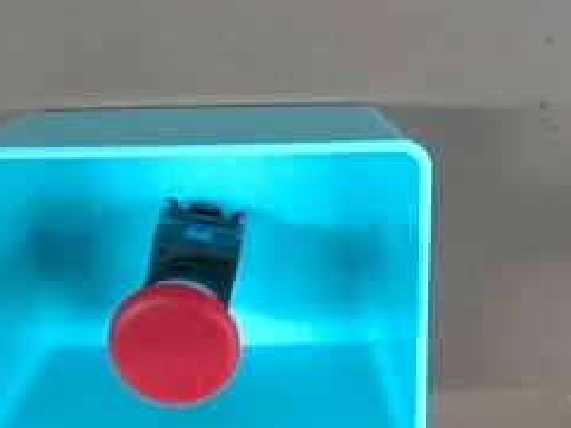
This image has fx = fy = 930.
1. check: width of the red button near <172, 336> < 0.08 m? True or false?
true
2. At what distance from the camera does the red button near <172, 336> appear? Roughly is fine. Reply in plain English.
The red button near <172, 336> has a depth from the camera of 26 cm.
